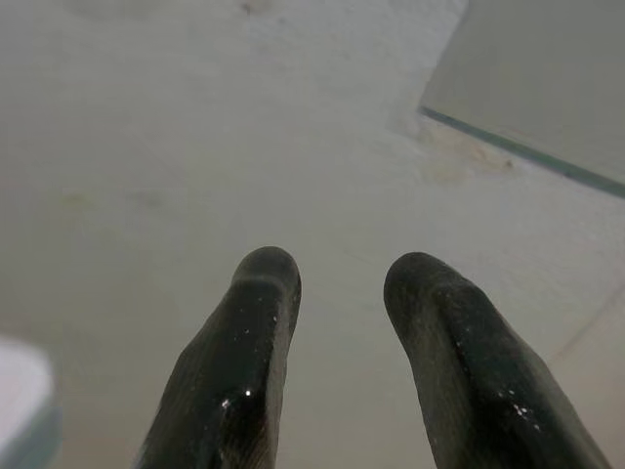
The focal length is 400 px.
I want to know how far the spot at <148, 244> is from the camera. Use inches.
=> 14.4 inches
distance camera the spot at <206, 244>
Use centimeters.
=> 36.3 centimeters
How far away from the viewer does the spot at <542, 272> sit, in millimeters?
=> 353 millimeters
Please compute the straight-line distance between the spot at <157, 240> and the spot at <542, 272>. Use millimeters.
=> 348 millimeters
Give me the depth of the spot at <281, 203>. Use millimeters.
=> 337 millimeters
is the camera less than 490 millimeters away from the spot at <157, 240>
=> yep
